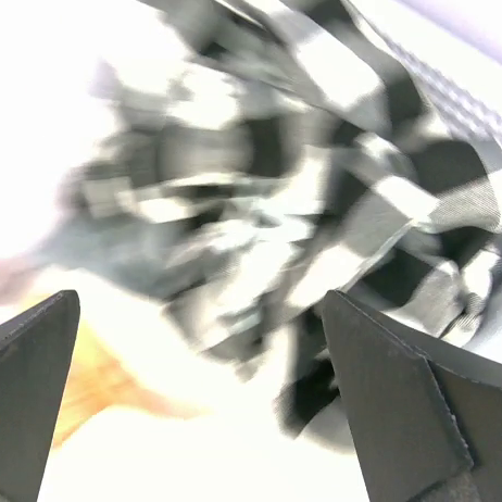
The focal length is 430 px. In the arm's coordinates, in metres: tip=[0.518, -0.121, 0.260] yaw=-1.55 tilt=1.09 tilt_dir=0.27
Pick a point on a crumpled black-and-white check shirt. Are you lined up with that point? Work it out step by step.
Crumpled black-and-white check shirt: pixel (288, 188)
Going straight down, the gripper lands at: (291, 307)
Error right in the image ≈ 0.005 m
Error up in the image ≈ 0.070 m
Image right, in the arm's axes = (cos(yaw), sin(yaw)) = (cos(-1.55), sin(-1.55)) = (0.021, -1.000)
Image up, in the arm's axes = (-sin(yaw), cos(yaw)) = (1.000, 0.021)
Move = error right · image right + error up · image up = 0.005 · (0.021, -1.000) + 0.070 · (1.000, 0.021) = (0.070, -0.004) m
New position = tip + move = (0.518, -0.121) + (0.070, -0.004) = (0.588, -0.125) m
Distance to move = √(0.070² + (-0.004)²) = 0.070 m
Lined up (within 0.02 m)? 0.070 ≥ 0.02, so no
